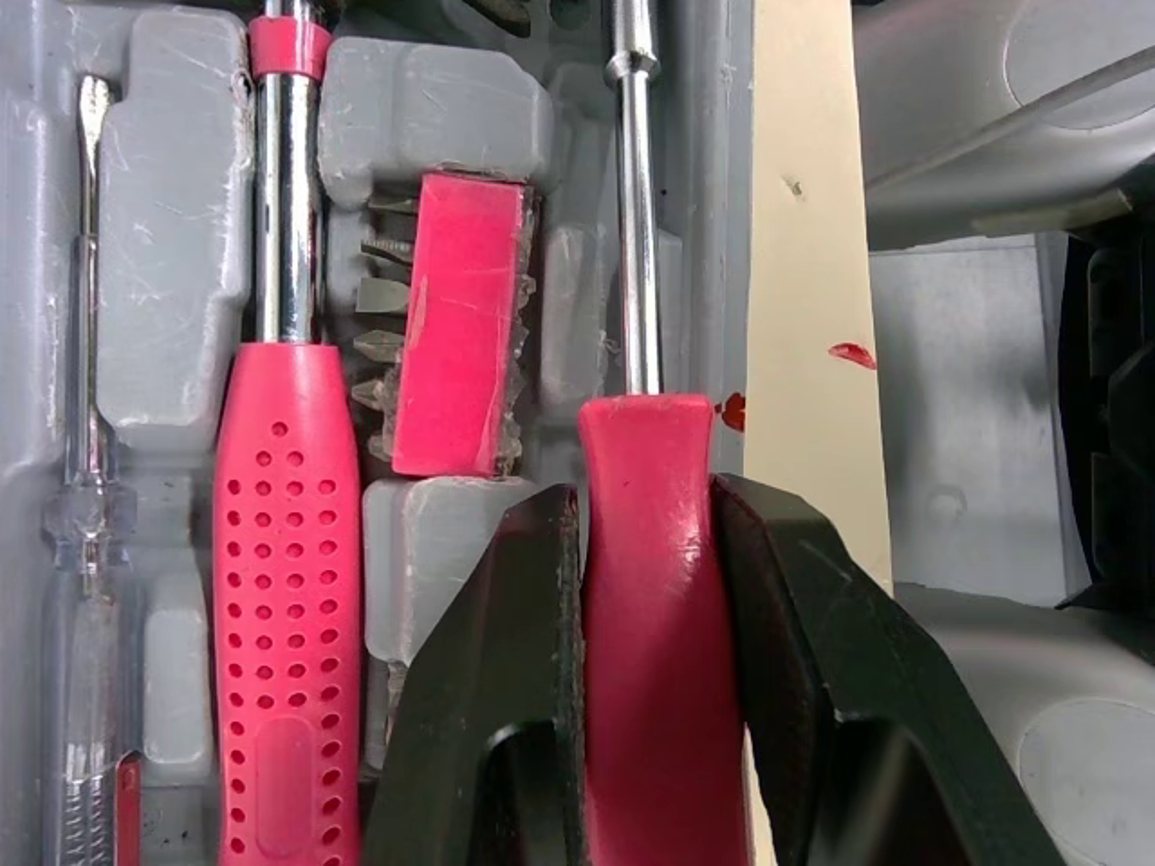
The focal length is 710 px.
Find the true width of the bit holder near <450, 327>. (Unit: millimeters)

Just about 16 millimeters.

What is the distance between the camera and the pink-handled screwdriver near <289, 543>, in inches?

Close to 4.0 inches.

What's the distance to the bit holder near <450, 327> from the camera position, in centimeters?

Roughly 10.3 centimeters from the viewpoint.

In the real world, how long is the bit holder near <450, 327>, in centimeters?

4.5 centimeters, roughly.

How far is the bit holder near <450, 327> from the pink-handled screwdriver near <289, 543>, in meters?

That's roughly 0.039 meters.

